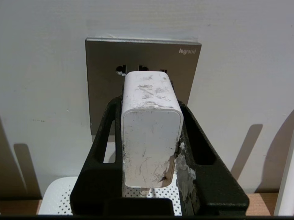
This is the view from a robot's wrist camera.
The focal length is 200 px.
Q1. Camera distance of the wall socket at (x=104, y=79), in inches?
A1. I'd say 6.2 in.

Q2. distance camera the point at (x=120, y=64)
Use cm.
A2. The camera is 15.3 cm from the point at (x=120, y=64).

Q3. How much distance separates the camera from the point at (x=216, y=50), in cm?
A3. 16.6 cm or so.

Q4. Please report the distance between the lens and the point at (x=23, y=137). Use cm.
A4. 18.7 cm or so.

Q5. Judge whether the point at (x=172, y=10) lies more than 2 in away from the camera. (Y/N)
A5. Y.

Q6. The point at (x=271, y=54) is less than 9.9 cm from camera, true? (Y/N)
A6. N.

